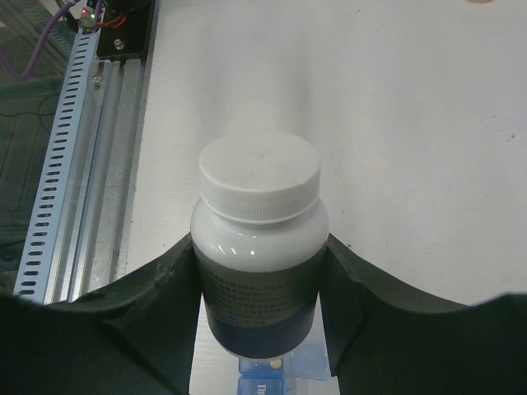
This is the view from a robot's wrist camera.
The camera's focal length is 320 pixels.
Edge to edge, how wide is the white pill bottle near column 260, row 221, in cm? About 4.5 centimetres across.
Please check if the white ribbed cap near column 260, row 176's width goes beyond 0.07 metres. nope
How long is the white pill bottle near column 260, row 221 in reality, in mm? Around 90 millimetres, longest side.
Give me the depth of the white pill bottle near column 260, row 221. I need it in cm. Estimated at 9.4 centimetres.
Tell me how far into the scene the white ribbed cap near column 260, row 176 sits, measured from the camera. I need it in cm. About 9.4 centimetres.
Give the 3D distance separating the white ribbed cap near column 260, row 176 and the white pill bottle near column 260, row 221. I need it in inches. Roughly 0.5 inches.
